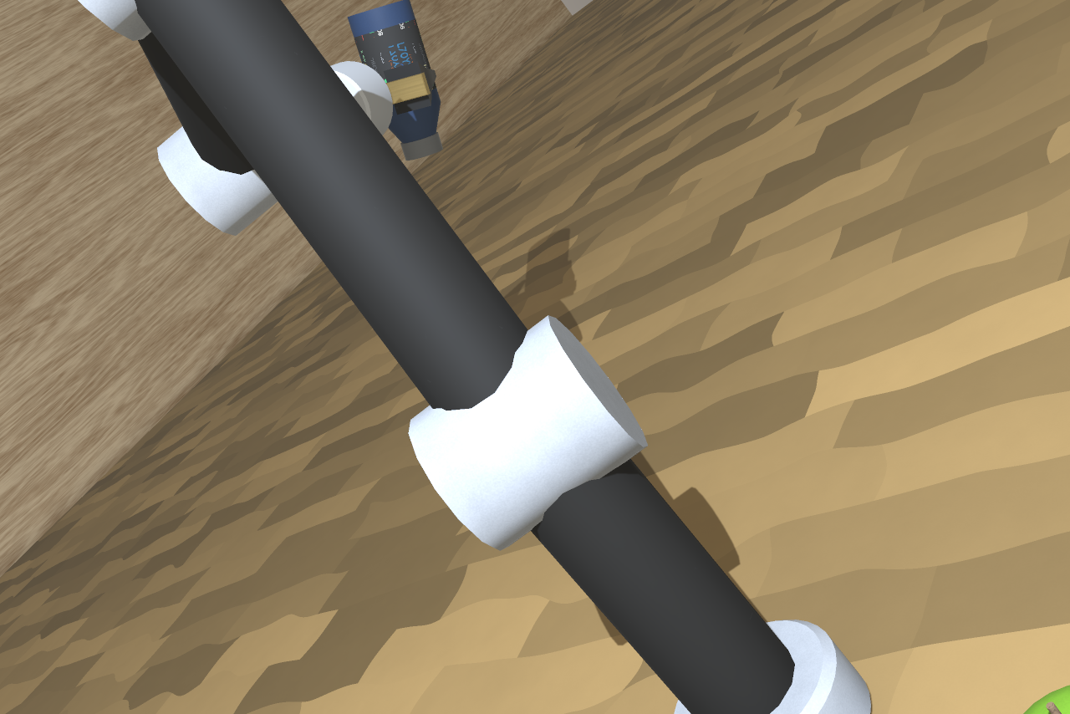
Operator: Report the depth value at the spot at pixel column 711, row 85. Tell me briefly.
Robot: About 1794 millimeters from the camera.
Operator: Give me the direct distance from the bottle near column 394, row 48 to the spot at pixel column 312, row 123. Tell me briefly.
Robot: Estimated: 411 millimeters.
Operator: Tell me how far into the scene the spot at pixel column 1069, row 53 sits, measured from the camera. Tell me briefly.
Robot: 930 millimeters or so.
